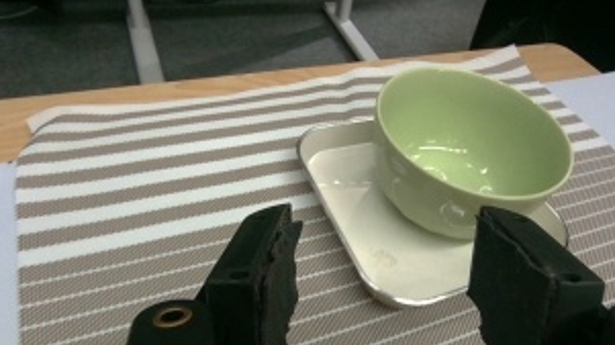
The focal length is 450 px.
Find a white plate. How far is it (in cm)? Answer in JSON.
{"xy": [411, 262], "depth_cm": 27.1}
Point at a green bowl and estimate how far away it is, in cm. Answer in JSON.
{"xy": [475, 148], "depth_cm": 31.9}
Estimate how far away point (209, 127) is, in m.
0.326
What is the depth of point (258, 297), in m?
0.076
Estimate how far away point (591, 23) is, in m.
1.190
